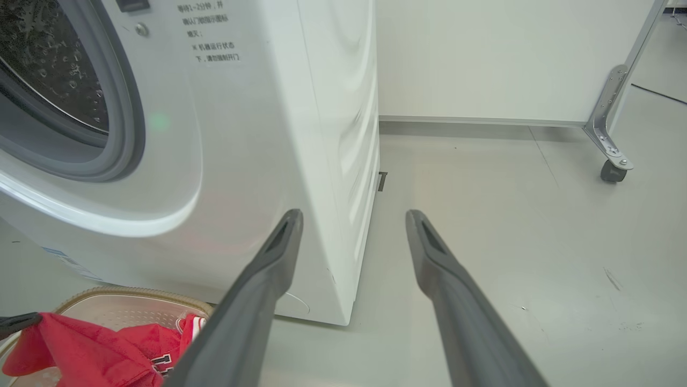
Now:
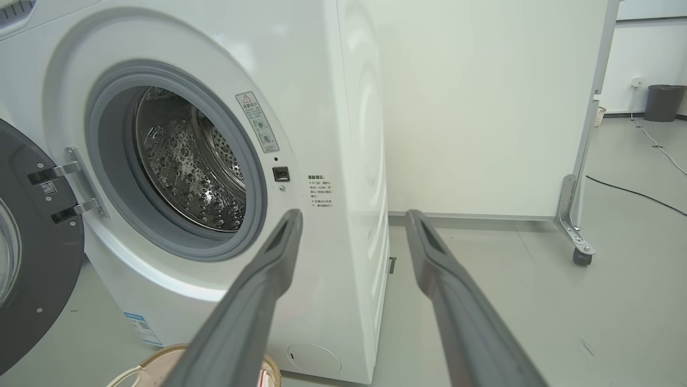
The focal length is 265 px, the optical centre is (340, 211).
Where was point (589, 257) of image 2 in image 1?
[623, 172]
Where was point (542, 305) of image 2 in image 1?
[559, 229]
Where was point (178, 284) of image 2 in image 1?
[76, 214]
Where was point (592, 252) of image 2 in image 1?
[629, 167]
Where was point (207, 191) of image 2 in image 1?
hidden
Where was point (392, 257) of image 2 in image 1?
[382, 171]
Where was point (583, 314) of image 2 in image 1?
[607, 242]
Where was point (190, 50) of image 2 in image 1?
out of view
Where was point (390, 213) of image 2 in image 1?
[382, 116]
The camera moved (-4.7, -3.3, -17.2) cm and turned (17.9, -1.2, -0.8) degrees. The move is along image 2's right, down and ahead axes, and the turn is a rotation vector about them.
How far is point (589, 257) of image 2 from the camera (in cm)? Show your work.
In image 1: (623, 172)
Lens distortion: too large to triangulate
Depth ≈ 76.5 cm
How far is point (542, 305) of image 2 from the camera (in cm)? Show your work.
In image 1: (559, 229)
Lens distortion: too large to triangulate
Depth ≈ 69.0 cm
